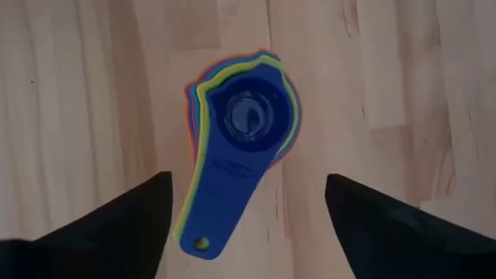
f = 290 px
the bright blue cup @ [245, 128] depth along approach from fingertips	0.091 metres.
